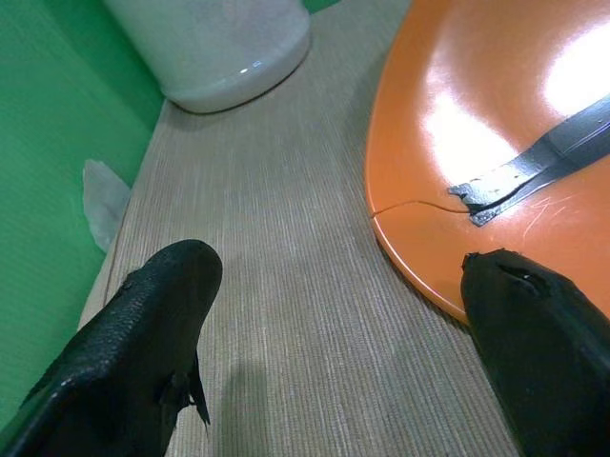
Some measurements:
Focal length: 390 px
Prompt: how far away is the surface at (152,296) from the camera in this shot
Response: 7.0 cm.

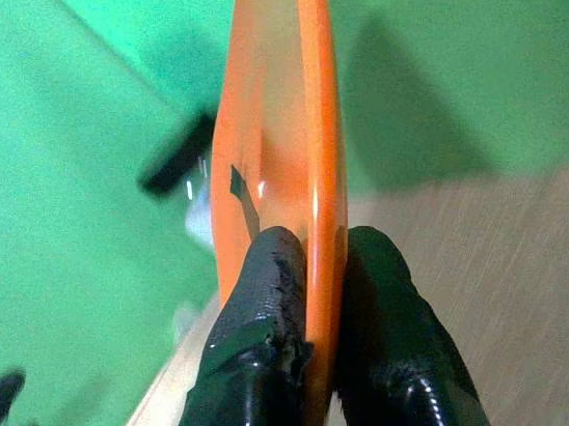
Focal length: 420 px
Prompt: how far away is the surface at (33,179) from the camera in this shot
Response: 41.4 cm.

